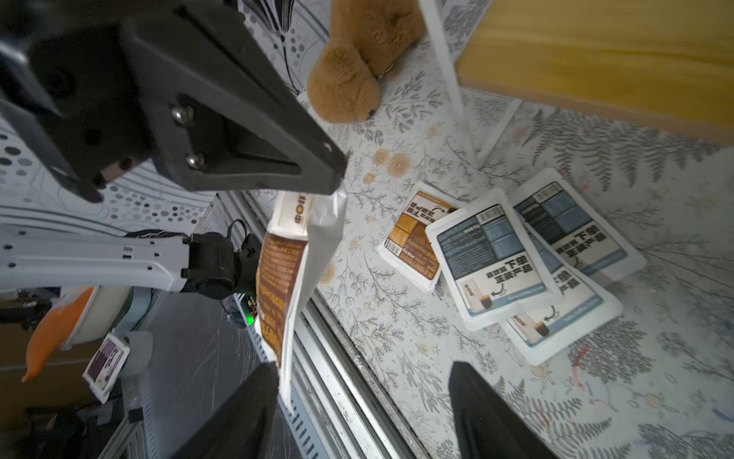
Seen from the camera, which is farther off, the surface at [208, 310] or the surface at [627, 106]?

The surface at [208, 310].

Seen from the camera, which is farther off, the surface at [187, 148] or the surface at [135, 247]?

The surface at [135, 247].

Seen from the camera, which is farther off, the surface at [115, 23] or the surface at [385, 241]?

The surface at [385, 241].

